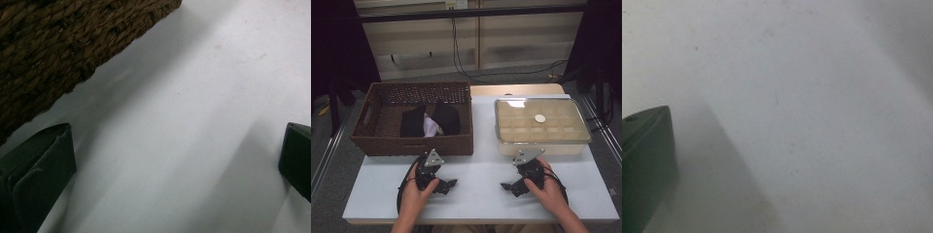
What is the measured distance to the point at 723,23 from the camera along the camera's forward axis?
121 mm

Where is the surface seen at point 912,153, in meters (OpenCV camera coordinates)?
(0.042, 0.012, 0.094)

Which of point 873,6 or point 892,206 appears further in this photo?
point 873,6

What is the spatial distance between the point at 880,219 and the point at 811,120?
3.6 cm

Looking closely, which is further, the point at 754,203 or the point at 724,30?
the point at 724,30

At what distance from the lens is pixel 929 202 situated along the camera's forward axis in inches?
3.48

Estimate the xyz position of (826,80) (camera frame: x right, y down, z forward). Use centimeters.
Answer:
(1.7, -1.3, 10.7)

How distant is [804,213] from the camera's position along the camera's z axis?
0.090 m

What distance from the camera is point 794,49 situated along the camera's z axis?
0.373 ft

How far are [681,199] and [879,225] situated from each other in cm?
5.7

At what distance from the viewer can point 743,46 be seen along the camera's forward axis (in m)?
0.116

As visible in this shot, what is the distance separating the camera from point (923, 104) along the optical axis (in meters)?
0.100

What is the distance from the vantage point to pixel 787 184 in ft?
0.309

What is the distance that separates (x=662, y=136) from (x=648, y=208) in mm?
17

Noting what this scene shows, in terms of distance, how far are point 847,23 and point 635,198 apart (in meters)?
0.091

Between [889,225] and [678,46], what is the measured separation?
94 mm

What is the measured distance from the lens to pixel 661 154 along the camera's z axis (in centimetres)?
8.1

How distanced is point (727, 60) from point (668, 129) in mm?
39

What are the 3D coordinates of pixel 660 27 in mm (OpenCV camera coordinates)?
(-46, -35, 123)

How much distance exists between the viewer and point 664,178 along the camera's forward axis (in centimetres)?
8.3
